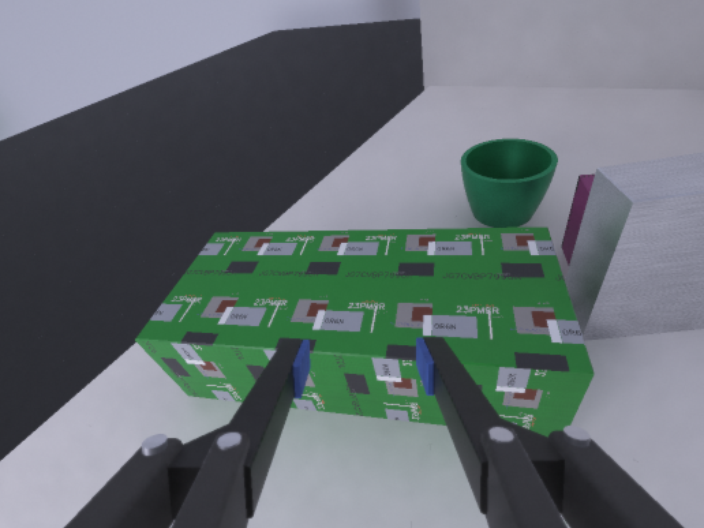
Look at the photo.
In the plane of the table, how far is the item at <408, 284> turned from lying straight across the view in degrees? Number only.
12
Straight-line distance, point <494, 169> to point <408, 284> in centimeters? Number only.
21
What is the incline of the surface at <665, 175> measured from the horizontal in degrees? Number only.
0
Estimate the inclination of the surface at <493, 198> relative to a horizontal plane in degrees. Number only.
80
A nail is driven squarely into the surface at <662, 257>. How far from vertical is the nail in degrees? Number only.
90
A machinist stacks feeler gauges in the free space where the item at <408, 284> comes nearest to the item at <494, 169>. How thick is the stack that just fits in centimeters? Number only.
7
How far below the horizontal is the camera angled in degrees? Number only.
42
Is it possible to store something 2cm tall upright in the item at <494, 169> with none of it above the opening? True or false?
true
